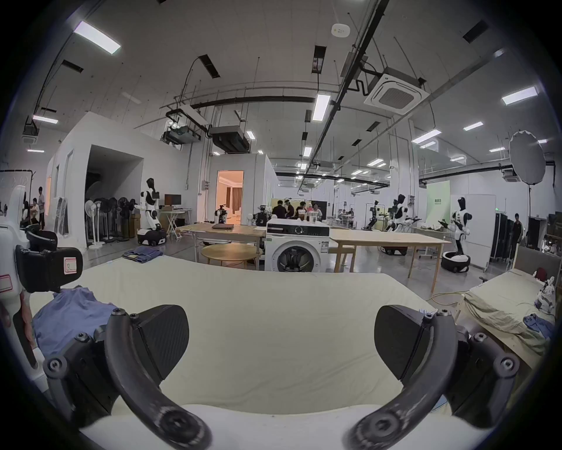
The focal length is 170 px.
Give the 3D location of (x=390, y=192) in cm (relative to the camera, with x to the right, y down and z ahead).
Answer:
(447.8, -133.8, 577.4)

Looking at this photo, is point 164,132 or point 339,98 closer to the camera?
point 339,98

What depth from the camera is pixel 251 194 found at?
20.872ft

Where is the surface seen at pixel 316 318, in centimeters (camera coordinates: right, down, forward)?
(13.9, 36.5, 57.5)

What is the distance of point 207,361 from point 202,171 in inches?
260.11

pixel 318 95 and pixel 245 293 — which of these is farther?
pixel 318 95

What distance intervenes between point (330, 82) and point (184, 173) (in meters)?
5.799

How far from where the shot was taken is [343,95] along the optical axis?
2.822m

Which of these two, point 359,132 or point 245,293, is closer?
point 245,293

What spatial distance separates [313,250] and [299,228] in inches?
9.37

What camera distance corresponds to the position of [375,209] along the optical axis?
5.887 metres

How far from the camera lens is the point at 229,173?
6475 millimetres

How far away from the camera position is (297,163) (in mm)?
8104

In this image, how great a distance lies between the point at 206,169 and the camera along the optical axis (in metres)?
5.976

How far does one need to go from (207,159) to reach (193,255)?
15.129 ft

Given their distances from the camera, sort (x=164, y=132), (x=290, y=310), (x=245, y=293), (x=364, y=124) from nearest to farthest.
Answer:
(x=290, y=310), (x=245, y=293), (x=164, y=132), (x=364, y=124)

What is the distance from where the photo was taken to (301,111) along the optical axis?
19.030ft

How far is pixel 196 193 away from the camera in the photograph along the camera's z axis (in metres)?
5.645

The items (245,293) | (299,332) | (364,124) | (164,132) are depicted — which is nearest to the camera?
(299,332)

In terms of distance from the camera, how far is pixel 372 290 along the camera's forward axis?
2.627 ft

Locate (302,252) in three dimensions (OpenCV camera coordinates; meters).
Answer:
(0.206, 0.253, 1.541)

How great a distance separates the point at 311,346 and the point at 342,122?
812.2 cm

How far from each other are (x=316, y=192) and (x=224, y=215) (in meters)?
5.328
